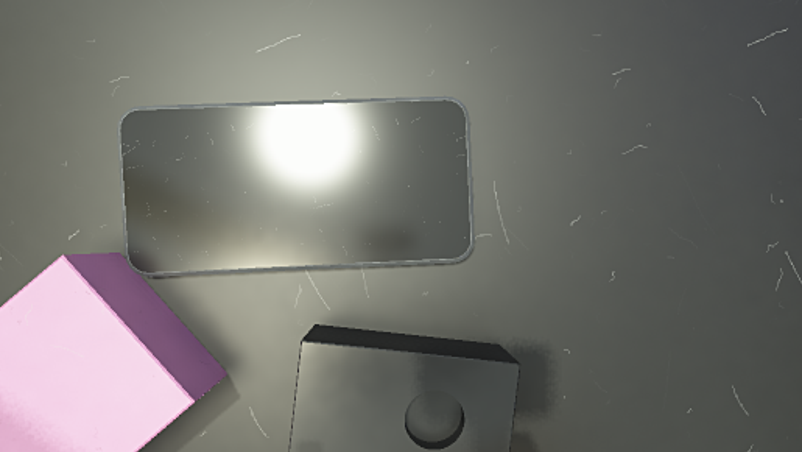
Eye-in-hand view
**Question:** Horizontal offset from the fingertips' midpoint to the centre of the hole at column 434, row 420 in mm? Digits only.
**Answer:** 22

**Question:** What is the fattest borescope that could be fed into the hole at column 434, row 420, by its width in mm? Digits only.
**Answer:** 23

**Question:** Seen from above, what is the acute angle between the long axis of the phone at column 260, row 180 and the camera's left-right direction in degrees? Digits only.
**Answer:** 3

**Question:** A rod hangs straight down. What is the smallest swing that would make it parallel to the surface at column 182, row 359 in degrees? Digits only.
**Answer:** 0

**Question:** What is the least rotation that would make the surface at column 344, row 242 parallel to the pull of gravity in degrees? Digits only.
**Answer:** 90

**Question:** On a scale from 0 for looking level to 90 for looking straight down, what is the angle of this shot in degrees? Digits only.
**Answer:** 88

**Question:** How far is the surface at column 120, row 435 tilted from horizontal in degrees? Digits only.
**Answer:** 0

